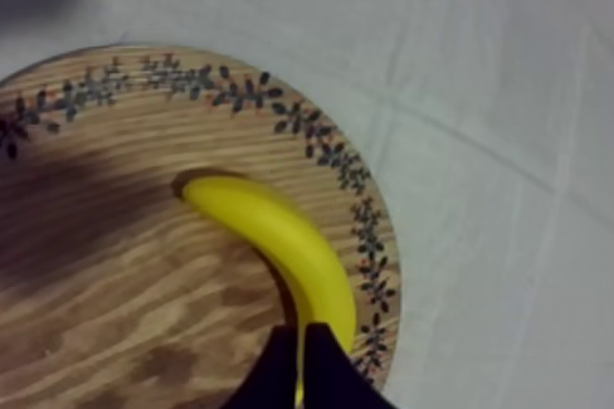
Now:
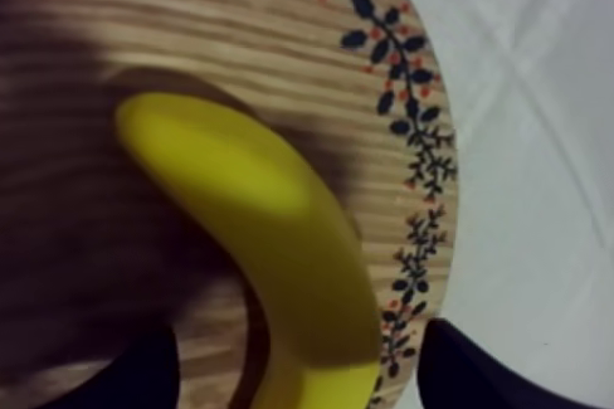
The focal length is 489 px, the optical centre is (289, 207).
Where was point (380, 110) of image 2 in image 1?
[308, 155]
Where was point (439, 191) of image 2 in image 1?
[363, 188]
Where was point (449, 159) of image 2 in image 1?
[362, 167]
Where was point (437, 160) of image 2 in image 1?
[353, 170]
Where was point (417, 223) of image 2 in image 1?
[357, 209]
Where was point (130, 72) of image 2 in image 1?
[181, 174]
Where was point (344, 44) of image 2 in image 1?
[276, 130]
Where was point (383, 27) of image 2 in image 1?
[293, 114]
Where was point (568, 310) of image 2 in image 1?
[541, 248]
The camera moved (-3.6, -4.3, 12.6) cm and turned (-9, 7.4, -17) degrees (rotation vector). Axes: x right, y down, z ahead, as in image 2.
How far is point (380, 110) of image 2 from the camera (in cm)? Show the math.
Match in image 1: (308, 155)
Lens distortion: small
With the camera's turn undone = (308, 155) rotated by (9, -7.4, 17) degrees = (272, 75)
Parallax in x = 272 − 380 = -108 px
Pixels from centre = 272 − 289 = -17 px
Depth = (focal length × move right − pixels from centre × move ahead) ÷ parallax = (489 × (-3.6) − (-17) × 12.6) ÷ (-108) = (-1760.4 − (-214.2)) ÷ (-108) = -1546.2 ÷ (-108) = 14.3 cm
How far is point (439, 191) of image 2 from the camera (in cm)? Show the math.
Match in image 1: (363, 188)
Lens distortion: too large to triangulate
Depth ≈ 16.2 cm
